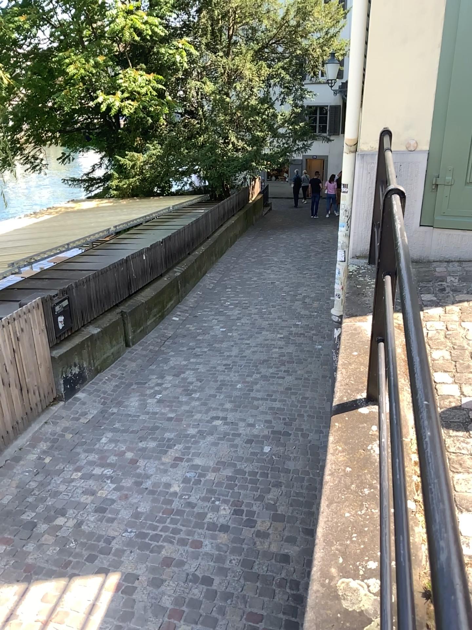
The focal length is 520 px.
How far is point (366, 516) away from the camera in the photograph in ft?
5.75

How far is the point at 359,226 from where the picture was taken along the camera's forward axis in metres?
3.89

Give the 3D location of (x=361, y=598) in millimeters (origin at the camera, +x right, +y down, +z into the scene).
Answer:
(357, 817, 1506)

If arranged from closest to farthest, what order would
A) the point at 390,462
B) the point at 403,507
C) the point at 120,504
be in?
the point at 403,507 → the point at 390,462 → the point at 120,504

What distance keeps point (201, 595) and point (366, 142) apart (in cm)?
326

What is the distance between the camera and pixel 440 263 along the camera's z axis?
3.68m

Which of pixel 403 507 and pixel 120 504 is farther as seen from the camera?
pixel 120 504

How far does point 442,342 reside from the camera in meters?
2.77

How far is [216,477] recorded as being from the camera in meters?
4.56

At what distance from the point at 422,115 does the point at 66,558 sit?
393 cm

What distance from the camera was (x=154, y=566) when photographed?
11.9ft

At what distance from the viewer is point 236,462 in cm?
479

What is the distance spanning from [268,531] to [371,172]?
9.00 ft

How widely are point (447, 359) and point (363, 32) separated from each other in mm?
2300

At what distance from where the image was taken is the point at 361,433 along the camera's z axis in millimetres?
2164

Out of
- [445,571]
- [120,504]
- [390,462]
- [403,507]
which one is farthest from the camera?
[120,504]

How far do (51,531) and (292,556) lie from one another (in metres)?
1.81

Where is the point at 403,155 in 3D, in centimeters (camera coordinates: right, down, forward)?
(116, -110, 365)

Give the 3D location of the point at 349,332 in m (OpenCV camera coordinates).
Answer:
(0.62, 0.11, 2.91)

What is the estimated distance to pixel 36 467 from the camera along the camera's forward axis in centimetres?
486

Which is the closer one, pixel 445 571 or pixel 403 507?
pixel 403 507

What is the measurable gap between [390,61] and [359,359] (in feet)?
7.00
